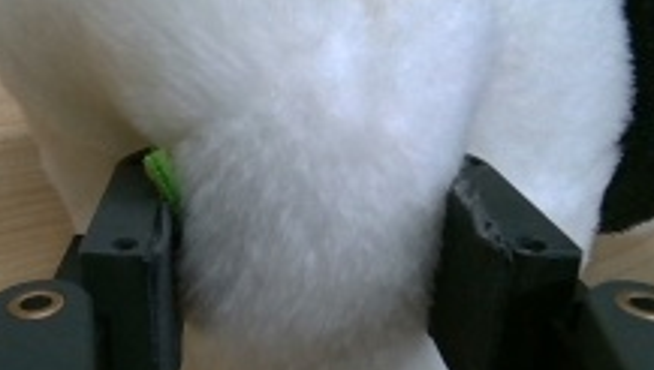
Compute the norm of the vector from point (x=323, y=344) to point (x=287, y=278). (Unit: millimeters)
12 mm.
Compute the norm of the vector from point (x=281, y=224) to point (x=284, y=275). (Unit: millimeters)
12 mm.
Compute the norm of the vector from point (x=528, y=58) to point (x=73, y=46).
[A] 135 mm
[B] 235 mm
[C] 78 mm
C
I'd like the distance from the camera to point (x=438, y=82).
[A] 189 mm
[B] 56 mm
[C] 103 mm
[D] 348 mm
C
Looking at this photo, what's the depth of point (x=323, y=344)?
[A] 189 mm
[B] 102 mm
B
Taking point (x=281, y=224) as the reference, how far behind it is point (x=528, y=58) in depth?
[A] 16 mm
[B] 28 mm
B
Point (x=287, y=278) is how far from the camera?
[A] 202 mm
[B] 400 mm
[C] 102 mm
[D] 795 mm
C
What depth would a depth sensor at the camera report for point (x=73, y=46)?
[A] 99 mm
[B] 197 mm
A
